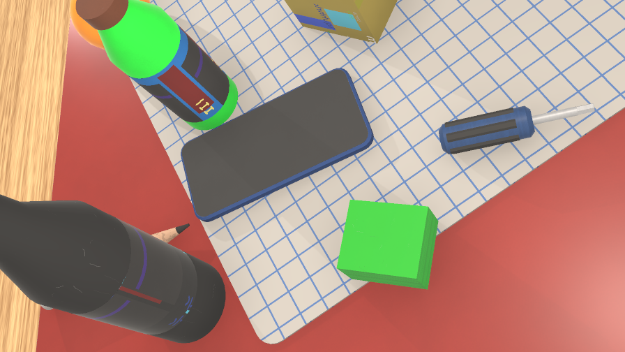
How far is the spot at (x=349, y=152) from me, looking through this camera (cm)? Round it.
49 centimetres
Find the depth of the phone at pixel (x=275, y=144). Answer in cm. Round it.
52 centimetres
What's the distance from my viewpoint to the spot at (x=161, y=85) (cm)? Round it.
49 centimetres
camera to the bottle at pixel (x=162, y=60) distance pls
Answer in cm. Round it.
47 centimetres
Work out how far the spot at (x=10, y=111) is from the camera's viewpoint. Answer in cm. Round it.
156 centimetres
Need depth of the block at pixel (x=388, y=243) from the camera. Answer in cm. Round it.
44 centimetres
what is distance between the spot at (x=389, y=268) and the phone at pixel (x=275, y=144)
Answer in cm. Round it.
14 centimetres
